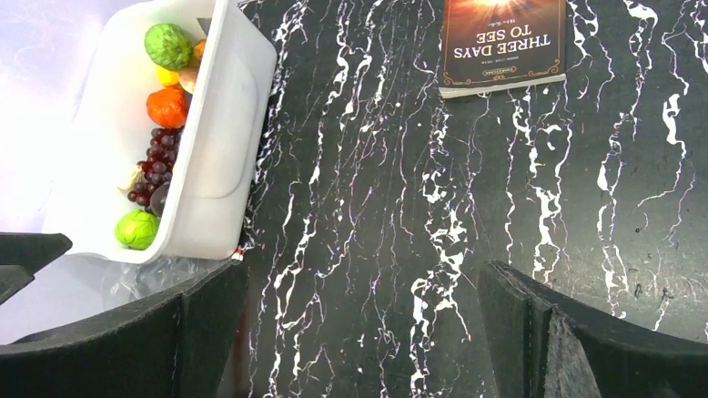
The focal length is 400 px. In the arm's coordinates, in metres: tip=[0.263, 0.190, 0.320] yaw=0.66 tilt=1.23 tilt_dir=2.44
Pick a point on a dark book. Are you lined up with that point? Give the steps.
Dark book: pixel (501, 34)
Spot straight below the gripper: (517, 315)
Gap right in the image: about 0.020 m (measured in the arm's xy plane; from this camera angle, the point appears left of the landing spot)
Gap up in the image: about 0.331 m
Image right, in the arm's axes = (cos(yaw), sin(yaw)) = (cos(0.66), sin(0.66)) = (0.790, 0.613)
Image up, in the arm's axes = (-sin(yaw), cos(yaw)) = (-0.613, 0.790)
Move = gap right * image right + gap up * image up = 0.020 * (0.790, 0.613) + 0.331 * (-0.613, 0.790) = (-0.187, 0.274) m
Target = tip + move = (0.263, 0.190) + (-0.187, 0.274) = (0.076, 0.464) m
Distance to move = sqrt((-0.187)^2 + 0.274^2) = 0.332 m
Lined up (within 0.02 m)? 0.332 >= 0.02, so no
